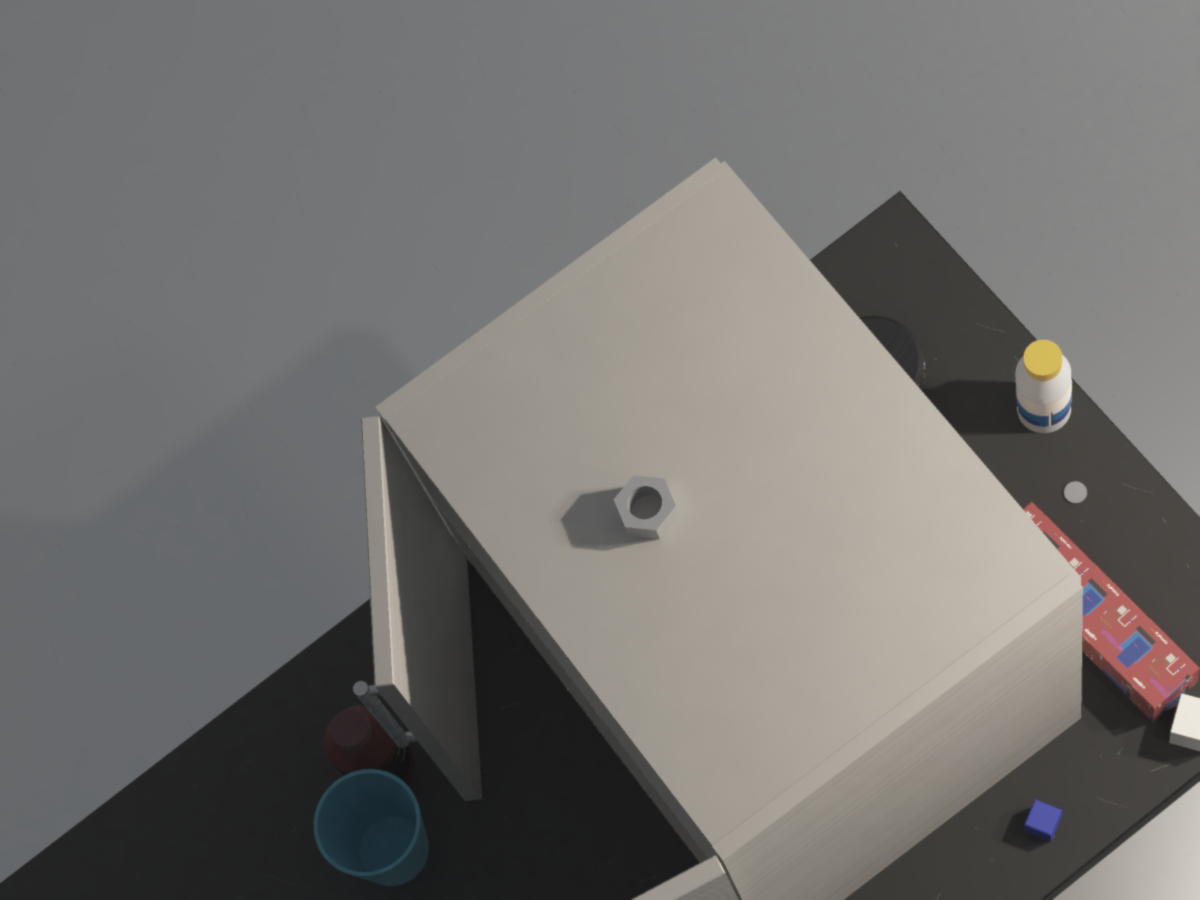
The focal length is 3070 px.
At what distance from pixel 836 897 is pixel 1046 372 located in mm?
442

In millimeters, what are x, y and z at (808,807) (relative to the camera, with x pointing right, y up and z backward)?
(143, -245, -2109)

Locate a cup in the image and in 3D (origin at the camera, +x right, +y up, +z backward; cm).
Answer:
[372, 828], at (-18.4, -30.5, -247.9)

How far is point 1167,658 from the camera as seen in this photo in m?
2.40

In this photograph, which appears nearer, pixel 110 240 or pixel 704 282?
pixel 704 282

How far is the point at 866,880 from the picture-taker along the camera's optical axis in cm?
240.6

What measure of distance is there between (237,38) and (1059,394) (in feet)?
4.63

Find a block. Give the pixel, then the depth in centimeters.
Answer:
(1042,820), 238.5 centimeters

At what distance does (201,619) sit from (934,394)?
1061 millimetres

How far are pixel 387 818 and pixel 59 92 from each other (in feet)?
4.45

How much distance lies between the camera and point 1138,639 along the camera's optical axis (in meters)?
2.40

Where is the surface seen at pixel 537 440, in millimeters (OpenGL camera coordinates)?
(-45, 7, -2199)

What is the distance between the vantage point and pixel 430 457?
2207 millimetres

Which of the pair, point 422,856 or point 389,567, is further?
point 422,856

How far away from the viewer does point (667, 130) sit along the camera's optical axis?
3.42 m

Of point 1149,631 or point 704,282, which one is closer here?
point 704,282

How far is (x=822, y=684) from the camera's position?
2.11 meters

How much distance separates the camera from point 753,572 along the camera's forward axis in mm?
2143

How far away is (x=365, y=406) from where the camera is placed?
11.013 feet
